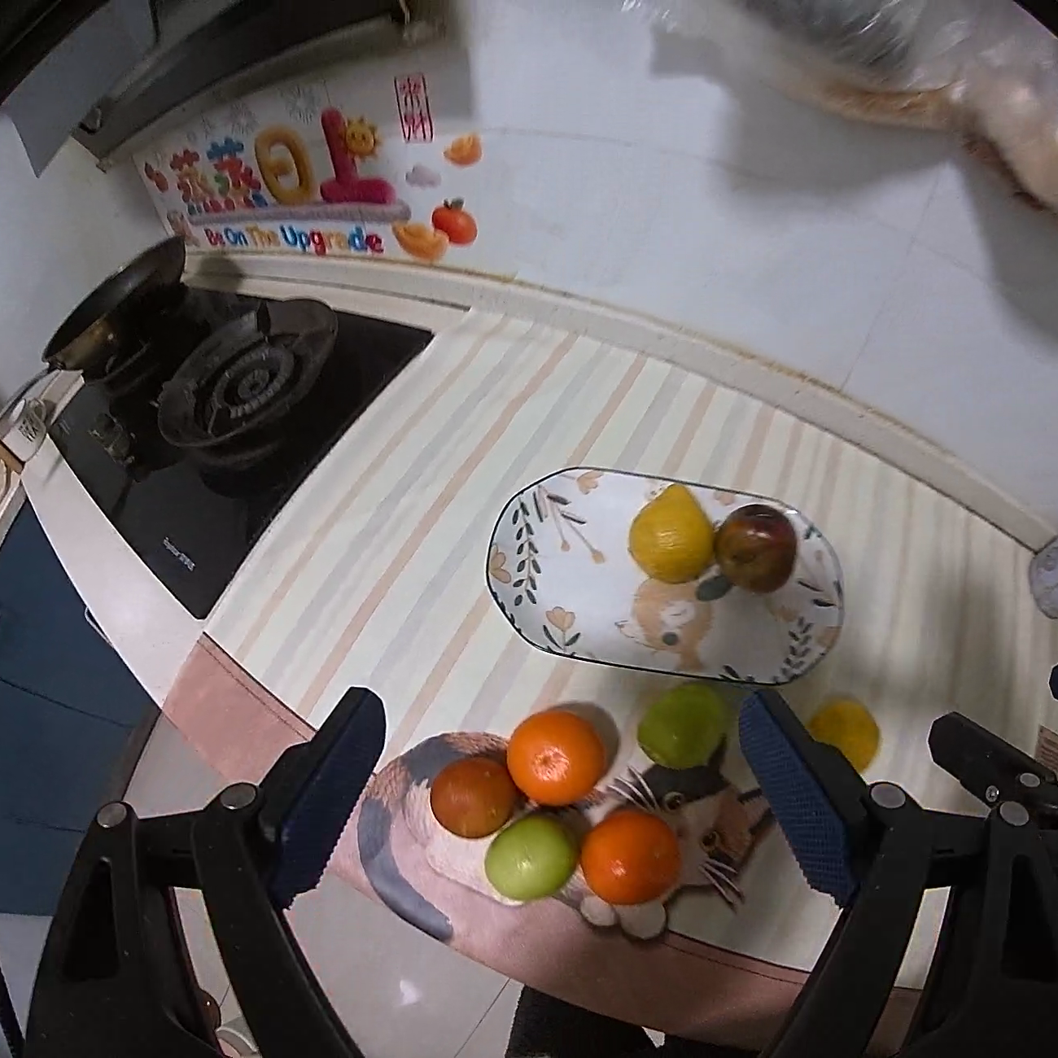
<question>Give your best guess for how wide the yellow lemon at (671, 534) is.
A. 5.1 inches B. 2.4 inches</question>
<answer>B</answer>
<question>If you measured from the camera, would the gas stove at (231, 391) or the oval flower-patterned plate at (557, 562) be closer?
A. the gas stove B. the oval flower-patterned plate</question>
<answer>B</answer>
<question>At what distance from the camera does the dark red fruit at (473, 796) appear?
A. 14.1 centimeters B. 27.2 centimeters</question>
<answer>B</answer>
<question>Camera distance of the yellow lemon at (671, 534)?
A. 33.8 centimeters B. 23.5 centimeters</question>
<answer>A</answer>
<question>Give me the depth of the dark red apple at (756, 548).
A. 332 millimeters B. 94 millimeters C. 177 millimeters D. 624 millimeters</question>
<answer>A</answer>
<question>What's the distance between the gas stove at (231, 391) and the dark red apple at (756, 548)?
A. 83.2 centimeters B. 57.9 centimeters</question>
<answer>B</answer>
